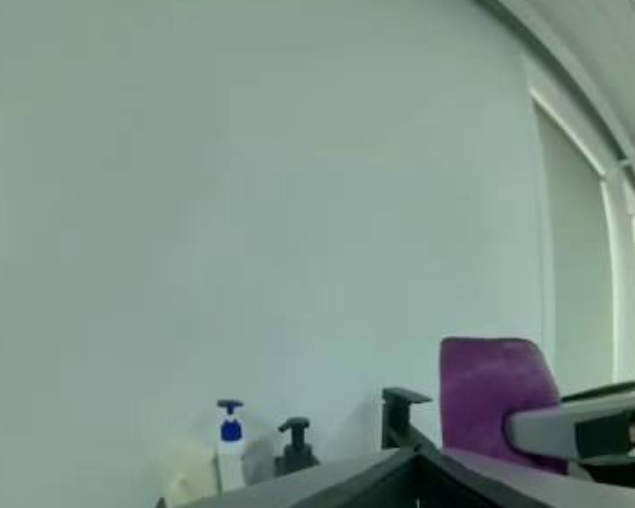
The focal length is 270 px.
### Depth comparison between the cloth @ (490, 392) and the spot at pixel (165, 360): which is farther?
The spot at pixel (165, 360).

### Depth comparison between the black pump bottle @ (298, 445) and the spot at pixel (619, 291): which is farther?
The spot at pixel (619, 291).

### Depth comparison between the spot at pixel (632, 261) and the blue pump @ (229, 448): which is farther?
The spot at pixel (632, 261).

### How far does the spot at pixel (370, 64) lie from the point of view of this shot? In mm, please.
721 mm.

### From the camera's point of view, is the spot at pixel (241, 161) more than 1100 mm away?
No.

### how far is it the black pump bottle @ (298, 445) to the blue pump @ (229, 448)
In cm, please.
12.9 cm.

